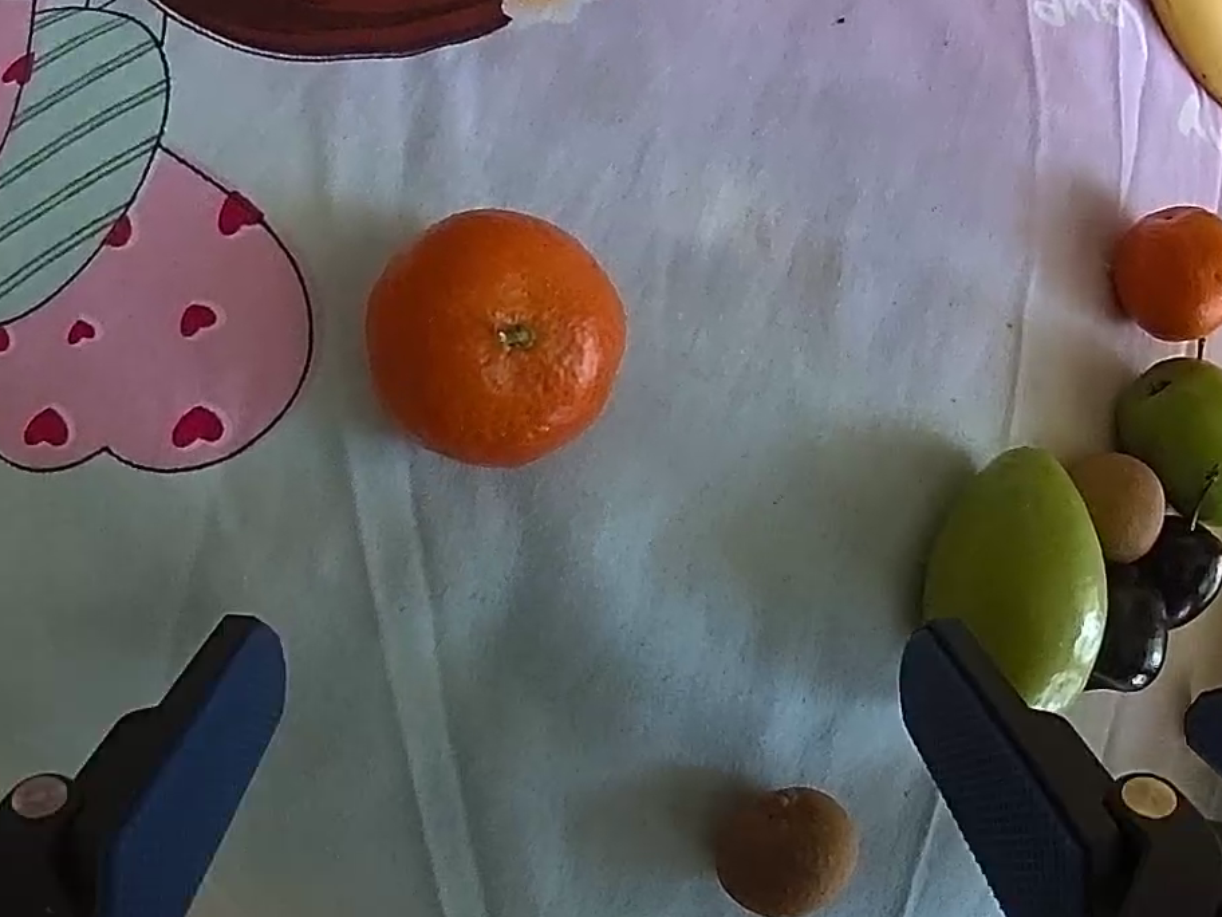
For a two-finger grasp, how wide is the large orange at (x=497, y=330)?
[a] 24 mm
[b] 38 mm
[b] 38 mm
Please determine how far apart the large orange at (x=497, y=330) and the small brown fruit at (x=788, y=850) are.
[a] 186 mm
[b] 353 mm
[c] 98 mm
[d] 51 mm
[c] 98 mm
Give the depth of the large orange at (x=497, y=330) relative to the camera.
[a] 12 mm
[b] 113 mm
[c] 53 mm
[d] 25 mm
[b] 113 mm
